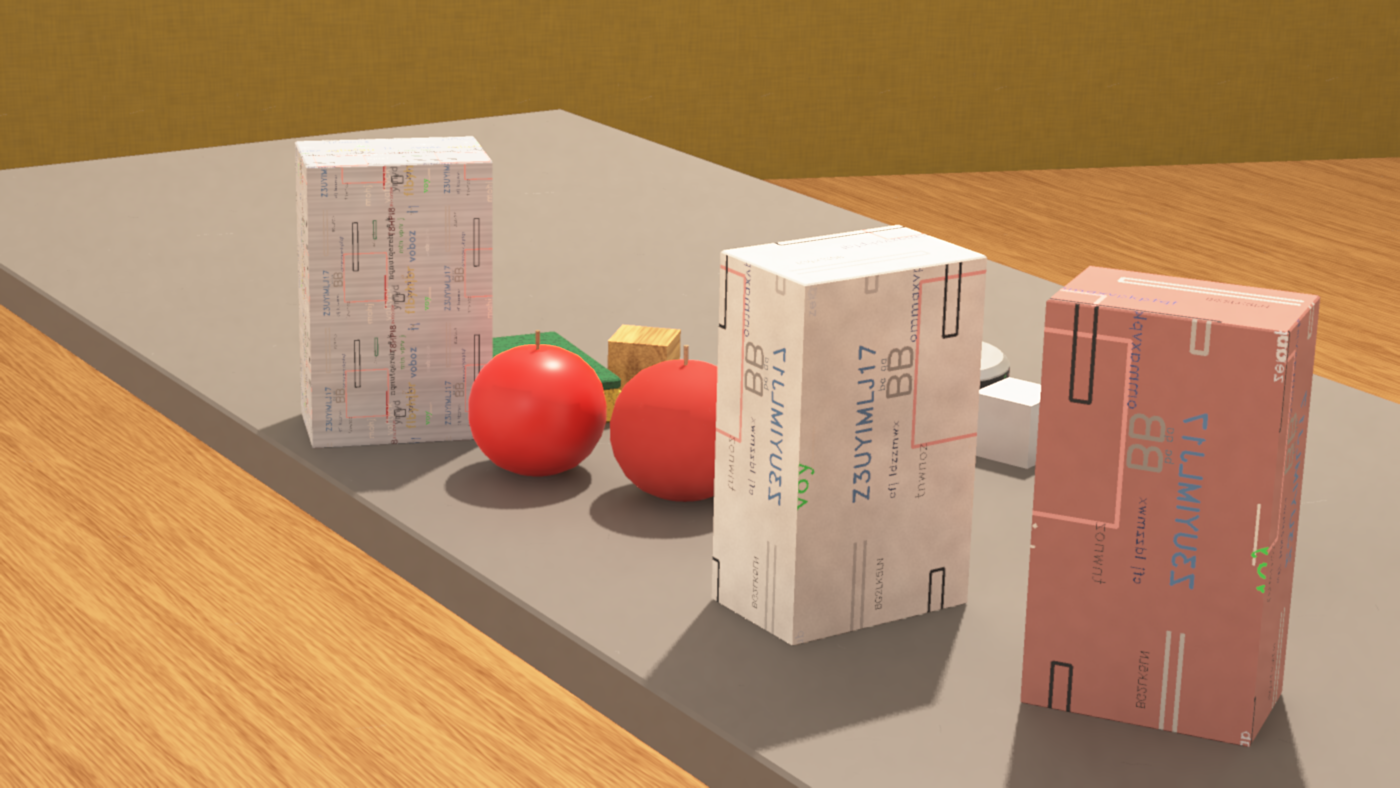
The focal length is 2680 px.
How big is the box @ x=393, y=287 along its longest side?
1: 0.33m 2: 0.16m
2
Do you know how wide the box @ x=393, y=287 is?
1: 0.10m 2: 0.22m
1
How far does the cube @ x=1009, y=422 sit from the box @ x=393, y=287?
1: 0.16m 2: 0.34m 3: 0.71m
2
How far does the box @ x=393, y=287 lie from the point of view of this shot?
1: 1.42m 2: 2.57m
1
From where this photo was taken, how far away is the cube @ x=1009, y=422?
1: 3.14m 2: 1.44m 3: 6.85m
2
